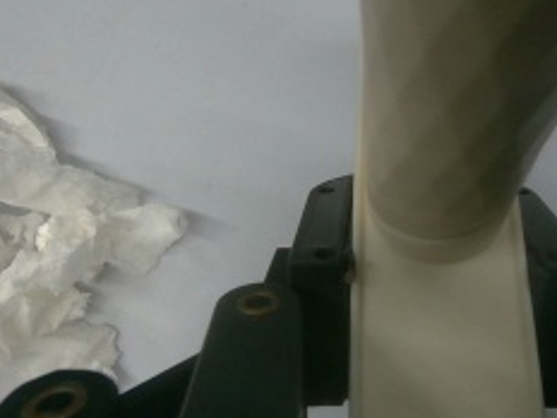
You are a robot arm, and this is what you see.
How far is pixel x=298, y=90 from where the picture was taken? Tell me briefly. The depth is 209 millimeters.
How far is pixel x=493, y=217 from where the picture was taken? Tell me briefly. The depth is 74 millimeters.
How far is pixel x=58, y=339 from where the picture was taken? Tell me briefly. The depth is 173 millimeters.
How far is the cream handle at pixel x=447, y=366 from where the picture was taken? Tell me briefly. The depth is 72 millimeters.
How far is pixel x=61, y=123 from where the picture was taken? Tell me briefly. The depth is 225 millimeters.
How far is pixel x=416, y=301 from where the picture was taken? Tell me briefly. The depth is 78 millimeters.
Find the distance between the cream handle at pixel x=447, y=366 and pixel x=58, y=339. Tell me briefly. ~136 millimeters
